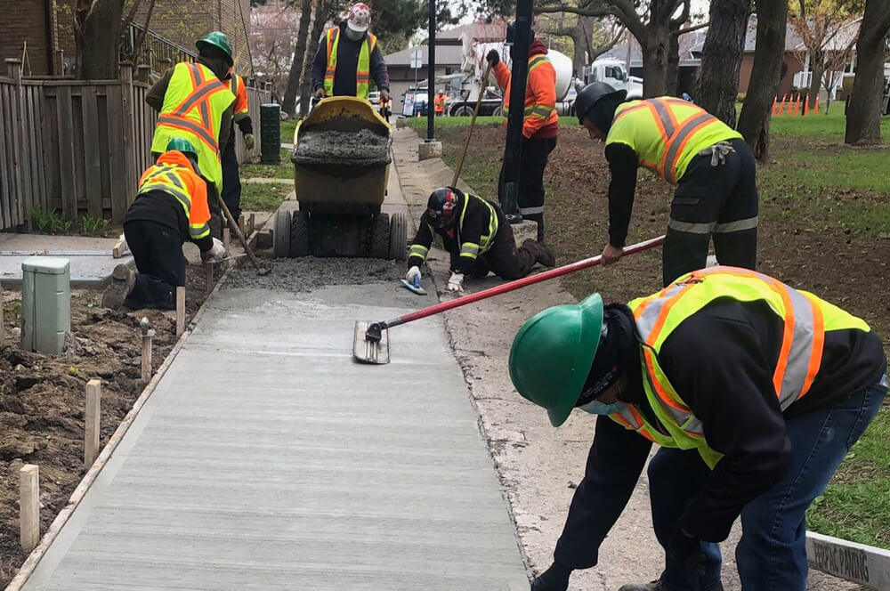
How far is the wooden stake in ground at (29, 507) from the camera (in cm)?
335.2
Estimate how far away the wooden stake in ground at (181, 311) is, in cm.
588.3
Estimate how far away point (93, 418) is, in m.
4.004
